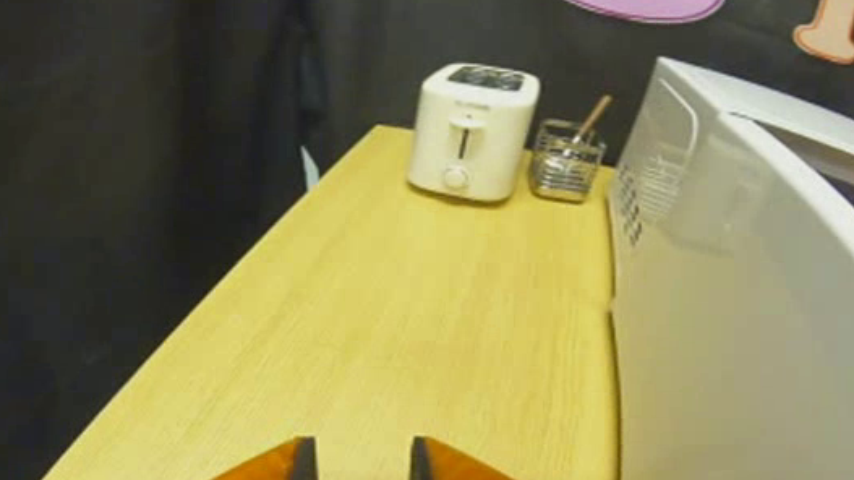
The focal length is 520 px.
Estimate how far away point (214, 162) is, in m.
0.650
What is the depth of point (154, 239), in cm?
57.1
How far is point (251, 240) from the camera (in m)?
0.800
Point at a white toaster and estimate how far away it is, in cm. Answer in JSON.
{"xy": [475, 109], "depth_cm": 50.8}
